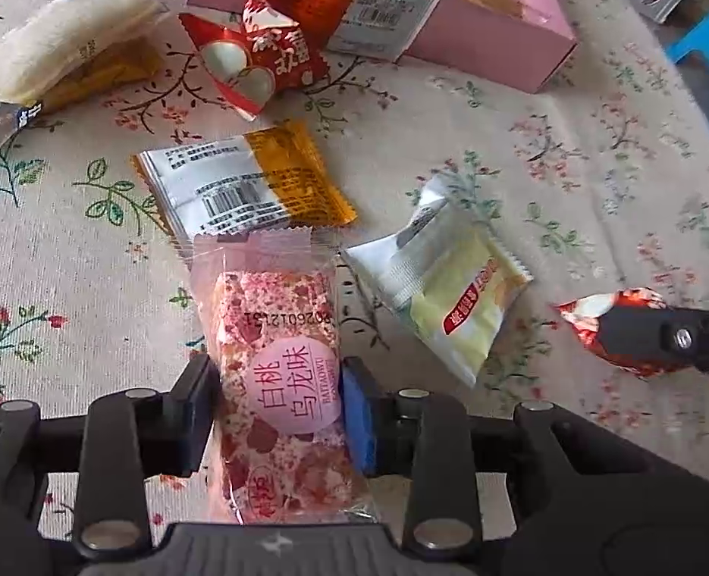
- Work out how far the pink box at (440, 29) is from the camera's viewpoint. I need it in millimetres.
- Around 265 mm.
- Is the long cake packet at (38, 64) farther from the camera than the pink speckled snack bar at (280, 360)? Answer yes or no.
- Yes
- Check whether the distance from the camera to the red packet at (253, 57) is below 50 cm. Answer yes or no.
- Yes
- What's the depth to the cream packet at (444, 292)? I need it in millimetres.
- It's 201 mm away.
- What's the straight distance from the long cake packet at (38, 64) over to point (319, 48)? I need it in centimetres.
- I get 13.8 cm.
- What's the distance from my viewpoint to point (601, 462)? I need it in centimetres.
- Somewhere near 8.5 cm.
